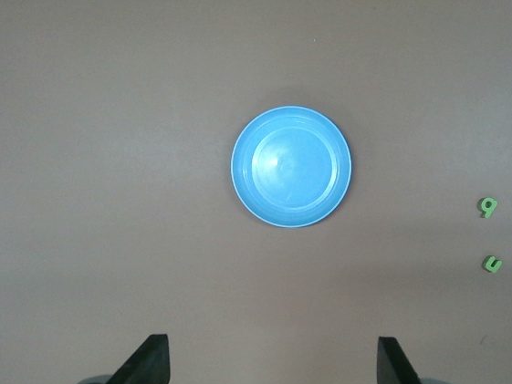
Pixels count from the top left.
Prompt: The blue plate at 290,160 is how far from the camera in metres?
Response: 0.601

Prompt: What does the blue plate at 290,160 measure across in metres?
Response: 0.199

